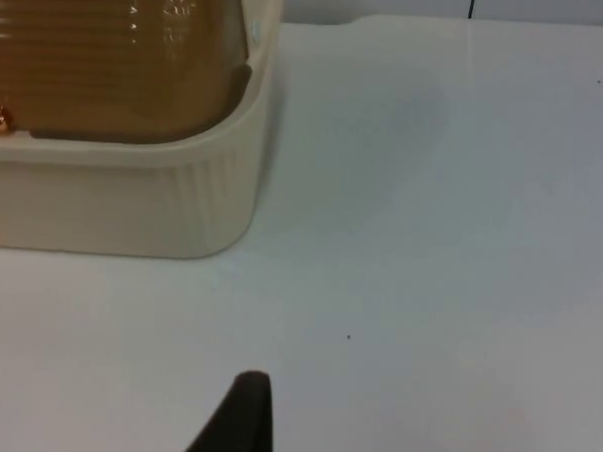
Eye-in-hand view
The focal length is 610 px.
**At what distance from the camera does the spot at column 144, row 136 appear?
1. 39.2 centimeters
2. 63.6 centimeters**
1

**Looking at this photo, is the spot at column 319, row 79 or the spot at column 274, row 297 farther from where the picture was taken?
1. the spot at column 319, row 79
2. the spot at column 274, row 297**
1

**Need depth of the spot at column 280, row 69 from the camera.
1. 203.2 centimeters
2. 68.0 centimeters
3. 117.5 centimeters**
2

**Estimate, in the real 3D scene, the distance from the spot at column 334, row 360 to the spot at column 274, row 297.
1. 11.6 centimeters
2. 30.1 centimeters
3. 7.2 centimeters
4. 18.7 centimeters**
3

**Find the difference in distance from the camera, the spot at column 460, row 110 versus the spot at column 334, row 360.
1. 11.5 centimeters
2. 19.3 centimeters**
2

**how far is it the spot at column 319, row 79 to the spot at column 460, row 110
1. 4.1 centimeters
2. 15.2 centimeters
3. 2.1 centimeters
4. 7.9 centimeters**
2

**Please compute the straight-line distance between the spot at column 281, row 38 and the spot at column 144, row 136.
1. 37.5 centimeters
2. 7.8 centimeters
3. 82.0 centimeters
4. 17.1 centimeters**
1

**What's the distance to the spot at column 281, row 38 from the camera position?
1. 72.2 centimeters
2. 108.4 centimeters**
1

